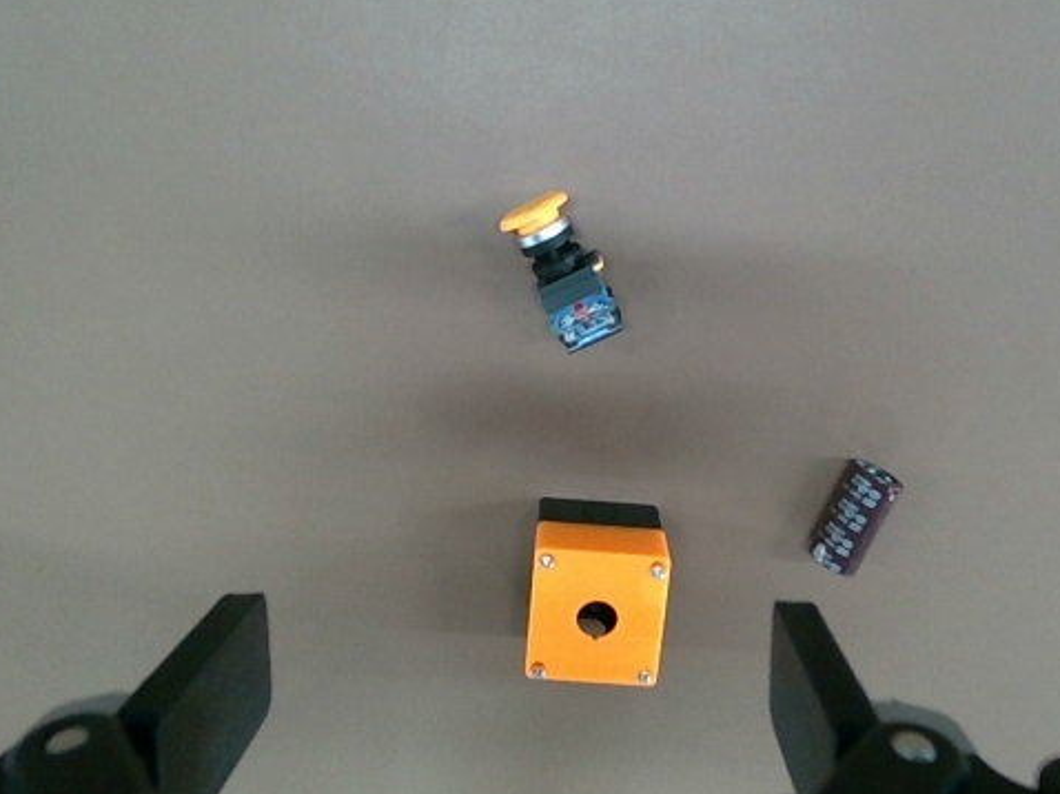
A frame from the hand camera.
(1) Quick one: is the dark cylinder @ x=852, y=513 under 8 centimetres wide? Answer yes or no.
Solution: Yes
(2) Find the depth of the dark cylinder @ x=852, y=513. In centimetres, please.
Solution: Approx. 48.6 centimetres
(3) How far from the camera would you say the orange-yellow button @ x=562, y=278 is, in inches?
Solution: Approx. 17.7 inches
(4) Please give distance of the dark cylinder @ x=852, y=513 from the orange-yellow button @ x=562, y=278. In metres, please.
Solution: Approx. 0.214 metres
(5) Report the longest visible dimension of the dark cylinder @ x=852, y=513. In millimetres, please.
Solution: Approx. 67 millimetres
